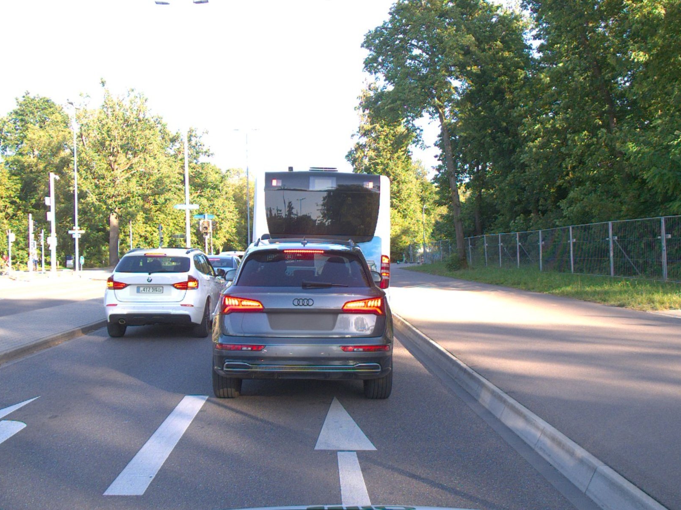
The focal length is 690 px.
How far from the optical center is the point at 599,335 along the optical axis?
10562 millimetres

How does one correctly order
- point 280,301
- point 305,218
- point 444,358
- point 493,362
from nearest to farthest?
point 280,301 → point 493,362 → point 444,358 → point 305,218

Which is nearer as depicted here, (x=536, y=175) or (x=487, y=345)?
(x=487, y=345)

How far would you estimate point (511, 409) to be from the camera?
251 inches

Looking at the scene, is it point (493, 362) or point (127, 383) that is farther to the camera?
point (493, 362)

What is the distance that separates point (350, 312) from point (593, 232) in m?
23.2

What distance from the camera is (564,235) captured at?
96.9 ft

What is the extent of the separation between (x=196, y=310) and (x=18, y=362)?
10.1ft

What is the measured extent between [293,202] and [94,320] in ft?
16.6

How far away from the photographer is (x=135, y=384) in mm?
7868

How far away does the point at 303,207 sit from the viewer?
40.3 feet

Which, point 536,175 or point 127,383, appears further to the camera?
point 536,175

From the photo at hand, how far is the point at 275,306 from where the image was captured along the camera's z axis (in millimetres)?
6511

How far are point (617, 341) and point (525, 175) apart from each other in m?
27.0

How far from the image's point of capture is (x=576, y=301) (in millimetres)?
16731

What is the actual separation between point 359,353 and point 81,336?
7545 millimetres

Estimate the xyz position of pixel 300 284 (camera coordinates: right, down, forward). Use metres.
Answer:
(-0.39, 0.27, 6.65)

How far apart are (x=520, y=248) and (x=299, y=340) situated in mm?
34399

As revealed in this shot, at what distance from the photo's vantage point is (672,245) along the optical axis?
2221cm

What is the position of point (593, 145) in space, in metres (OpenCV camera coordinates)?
(10.47, -4.32, 28.72)

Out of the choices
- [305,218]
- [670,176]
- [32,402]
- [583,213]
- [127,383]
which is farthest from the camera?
[583,213]

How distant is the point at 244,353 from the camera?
6507mm

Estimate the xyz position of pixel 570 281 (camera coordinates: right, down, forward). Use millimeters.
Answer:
(7287, 819, 21955)
